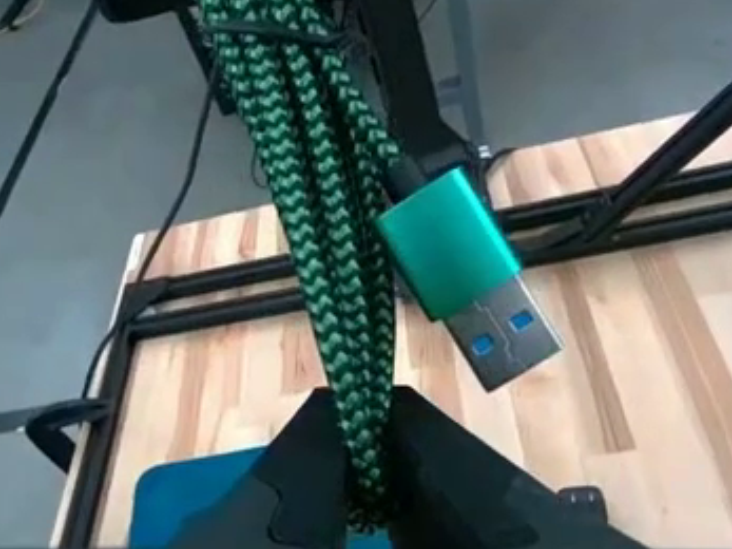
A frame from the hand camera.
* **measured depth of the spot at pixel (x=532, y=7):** 275.6 cm.
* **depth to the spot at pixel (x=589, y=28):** 255.0 cm.
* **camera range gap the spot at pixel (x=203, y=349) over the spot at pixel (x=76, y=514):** 12.6 cm.
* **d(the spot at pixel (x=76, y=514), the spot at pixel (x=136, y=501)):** 10.5 cm.
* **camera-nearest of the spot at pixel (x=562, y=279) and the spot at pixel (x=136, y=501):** The spot at pixel (x=136, y=501).
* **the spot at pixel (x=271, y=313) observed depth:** 75.9 cm.
